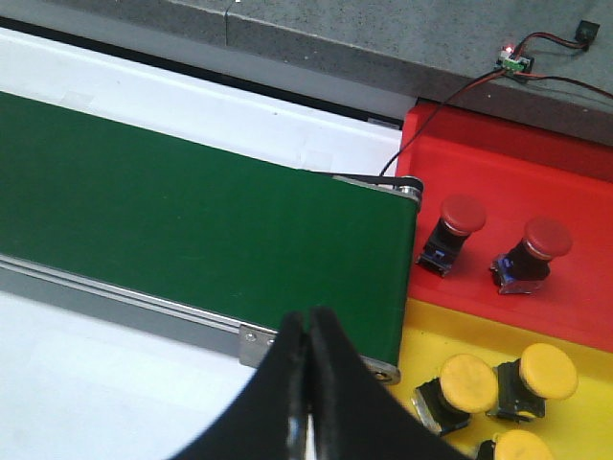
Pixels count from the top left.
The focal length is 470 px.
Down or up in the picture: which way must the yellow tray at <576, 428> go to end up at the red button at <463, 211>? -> Up
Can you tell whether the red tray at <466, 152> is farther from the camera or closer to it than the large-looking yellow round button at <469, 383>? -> Farther
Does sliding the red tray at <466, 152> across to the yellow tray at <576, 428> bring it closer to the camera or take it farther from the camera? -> Closer
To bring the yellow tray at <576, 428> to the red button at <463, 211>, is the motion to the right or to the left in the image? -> Left
